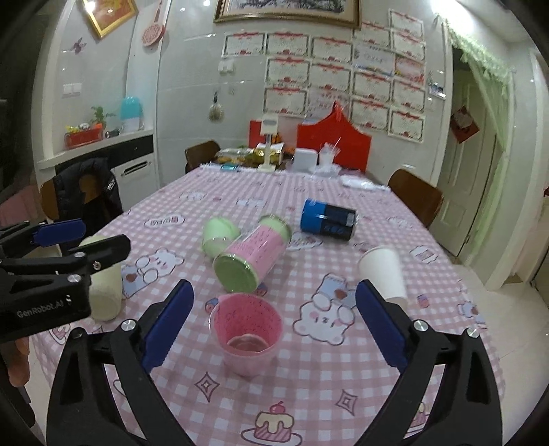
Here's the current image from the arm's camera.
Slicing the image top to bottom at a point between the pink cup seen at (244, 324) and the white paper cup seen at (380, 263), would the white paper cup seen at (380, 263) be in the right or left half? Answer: right
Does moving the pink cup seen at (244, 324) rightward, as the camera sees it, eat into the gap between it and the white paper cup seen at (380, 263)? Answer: yes
